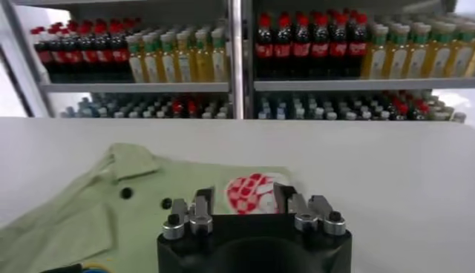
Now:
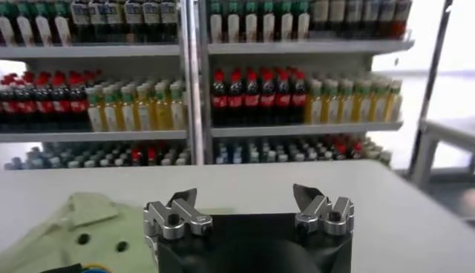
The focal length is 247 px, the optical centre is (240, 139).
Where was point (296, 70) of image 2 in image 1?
[356, 13]
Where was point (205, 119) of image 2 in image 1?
[248, 71]
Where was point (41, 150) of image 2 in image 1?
[90, 101]
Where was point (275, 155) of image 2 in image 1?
[323, 112]
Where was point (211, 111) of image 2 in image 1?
[254, 62]
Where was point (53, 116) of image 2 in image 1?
[97, 67]
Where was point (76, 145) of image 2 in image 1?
[121, 96]
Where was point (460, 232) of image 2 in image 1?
out of view
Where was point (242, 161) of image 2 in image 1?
[286, 117]
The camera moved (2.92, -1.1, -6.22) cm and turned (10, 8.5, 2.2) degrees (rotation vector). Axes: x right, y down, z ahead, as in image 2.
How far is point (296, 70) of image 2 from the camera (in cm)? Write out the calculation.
In image 1: (356, 13)
Lens distortion: small
Without the rotation = (356, 13) rotated by (-10, -8.5, -2.2) degrees = (304, 65)
Shift in x = 304 − 296 = 8 px, too small to triangulate
Depth by eye ≈ 122.0 cm
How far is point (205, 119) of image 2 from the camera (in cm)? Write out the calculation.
In image 1: (248, 71)
Lens distortion: small
Without the rotation = (248, 71) rotated by (-10, -8.5, -2.2) degrees = (210, 116)
Shift in x = 210 − 205 = 5 px, too small to triangulate
Depth by eye ≈ 106.7 cm
